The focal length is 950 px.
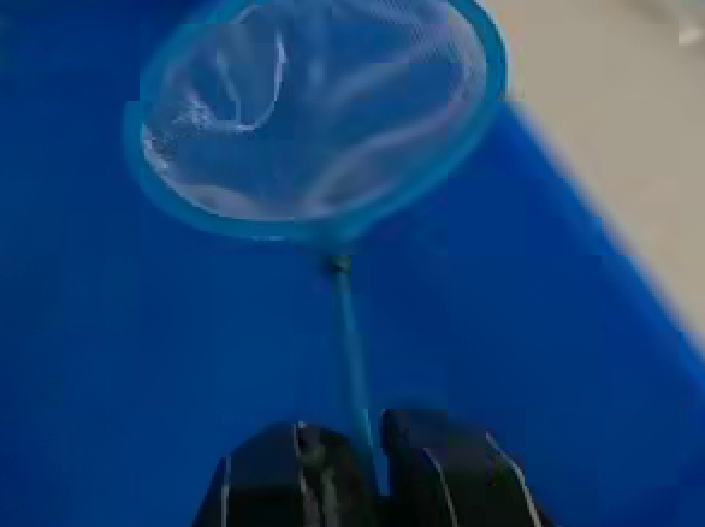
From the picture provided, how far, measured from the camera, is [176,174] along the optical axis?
0.192m

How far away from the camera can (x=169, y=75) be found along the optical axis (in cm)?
21.0

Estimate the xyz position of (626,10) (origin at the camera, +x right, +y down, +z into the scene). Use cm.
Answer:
(15.7, -14.4, 57.0)

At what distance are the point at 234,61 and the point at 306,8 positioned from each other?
0.74 inches

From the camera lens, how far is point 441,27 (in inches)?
7.77

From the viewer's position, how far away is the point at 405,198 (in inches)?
7.18

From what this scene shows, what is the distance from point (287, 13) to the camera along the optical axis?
0.665 ft

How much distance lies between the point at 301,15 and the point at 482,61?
39 mm

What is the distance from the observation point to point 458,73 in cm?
19.1

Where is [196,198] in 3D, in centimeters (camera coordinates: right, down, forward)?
(-3.2, -1.3, 18.9)

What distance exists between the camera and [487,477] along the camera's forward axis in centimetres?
7.2

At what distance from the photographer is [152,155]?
202mm

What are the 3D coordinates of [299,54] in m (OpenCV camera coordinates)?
(-0.011, -0.042, 0.198)

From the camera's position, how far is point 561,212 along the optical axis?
28.5 cm
